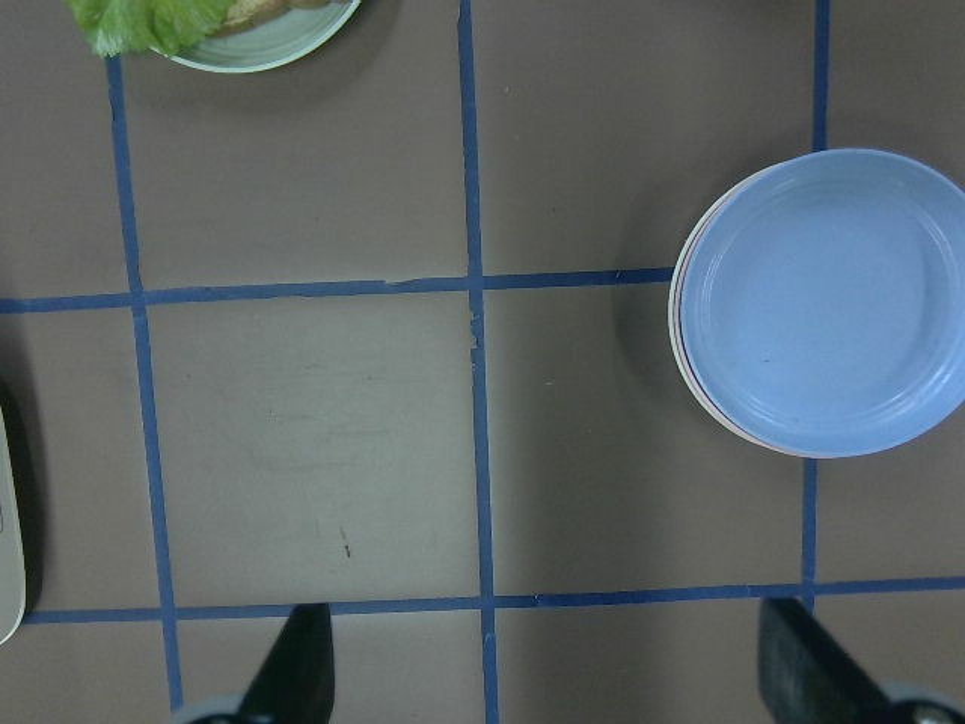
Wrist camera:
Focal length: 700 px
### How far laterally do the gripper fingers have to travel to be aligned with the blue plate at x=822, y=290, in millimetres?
Just about 223 mm to the right.

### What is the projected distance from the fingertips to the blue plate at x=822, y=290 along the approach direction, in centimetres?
33.8 cm or so.

